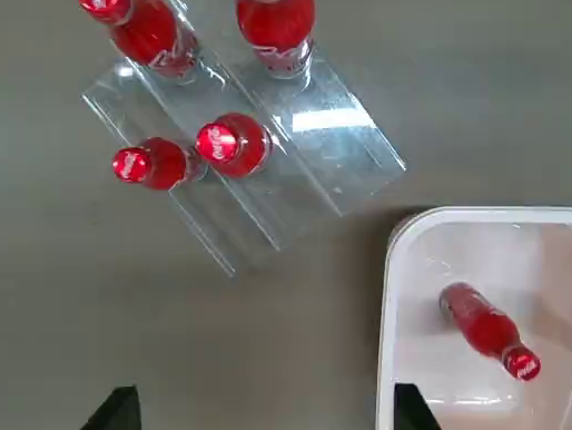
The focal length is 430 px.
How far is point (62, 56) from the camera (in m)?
0.528
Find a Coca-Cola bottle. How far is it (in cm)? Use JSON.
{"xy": [157, 165], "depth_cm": 35.9}
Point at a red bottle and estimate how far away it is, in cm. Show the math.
Location: (489, 330)
Endpoints: (476, 349), (505, 314)
Size in pixels = √((505 - 476)² + (349 - 314)²) = 45 px
Real size ≈ 4.7 cm
Depth = focal length · real size / size in pixels = 430 · 4.7 / 45 = 44.9 cm
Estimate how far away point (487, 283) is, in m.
0.560
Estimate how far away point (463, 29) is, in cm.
50.1
